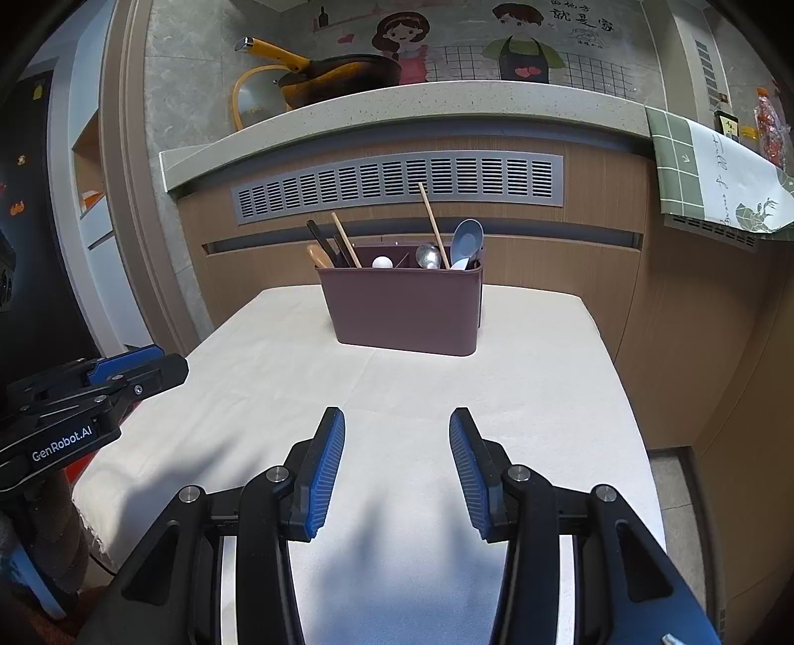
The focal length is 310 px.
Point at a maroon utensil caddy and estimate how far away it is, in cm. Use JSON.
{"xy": [409, 307], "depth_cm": 32.3}
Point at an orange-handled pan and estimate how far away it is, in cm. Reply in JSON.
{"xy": [312, 81], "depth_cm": 47.5}
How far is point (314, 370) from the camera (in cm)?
34.5
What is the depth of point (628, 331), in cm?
43.6
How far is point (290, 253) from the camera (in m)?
0.55
